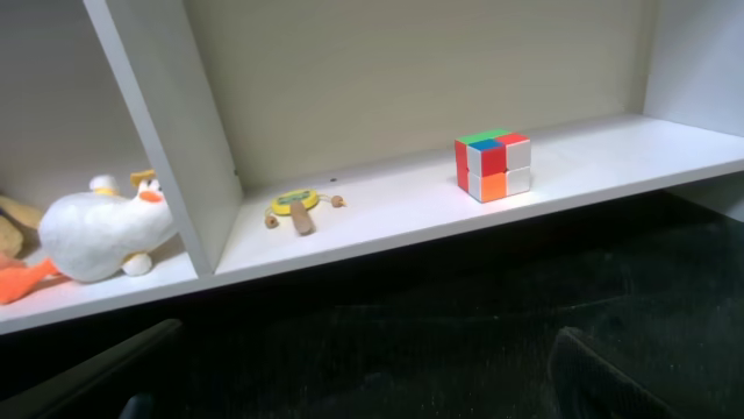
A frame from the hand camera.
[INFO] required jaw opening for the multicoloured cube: 6.4 centimetres.
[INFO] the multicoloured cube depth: 32.6 centimetres.
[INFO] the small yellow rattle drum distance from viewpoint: 39.7 centimetres.
